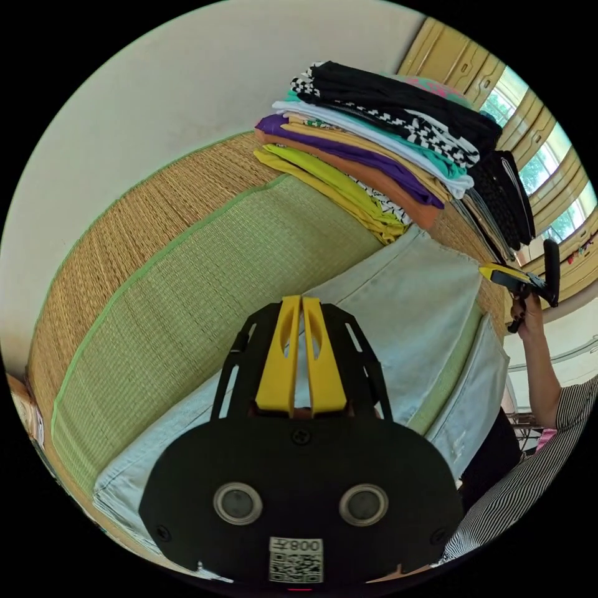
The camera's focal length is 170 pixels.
Compute the norm of the vector from pixel 351,248 to pixel 271,166. Report lengths in cm.
~27.4 centimetres
Compute the norm of the vector from pixel 210,241 to pixel 359,159. Report lengths in cm.
~29.2 centimetres
Compute the norm of the vector from pixel 436,230 to pixel 286,199. Report lengths in cm.
~43.7 centimetres
how far away is pixel 210,241 from the camera in this shot
Report lengths in cm.
~24.8 centimetres
Is it the case that pixel 286,199 is closer to the camera than pixel 436,230? Yes or no?
yes
Find the depth of pixel 408,233. Report lengths in cm.
~32.7 centimetres
At what distance from the camera does pixel 359,159 appear (cm)?
~23.5 centimetres
Where along the depth axis is pixel 271,166, counting from the camera (cm)?
~32.9 centimetres
